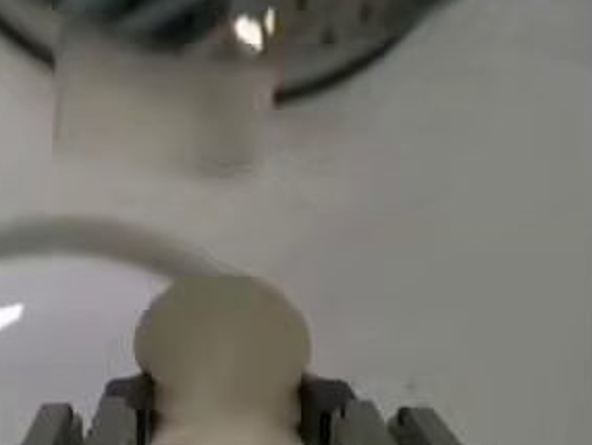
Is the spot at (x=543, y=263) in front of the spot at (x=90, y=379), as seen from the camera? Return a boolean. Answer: false
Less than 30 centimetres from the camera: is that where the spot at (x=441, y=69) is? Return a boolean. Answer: false
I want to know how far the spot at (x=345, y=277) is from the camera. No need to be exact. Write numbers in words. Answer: forty-eight centimetres
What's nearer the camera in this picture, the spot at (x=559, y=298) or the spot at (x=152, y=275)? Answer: the spot at (x=152, y=275)
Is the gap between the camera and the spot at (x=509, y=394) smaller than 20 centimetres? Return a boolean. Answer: false
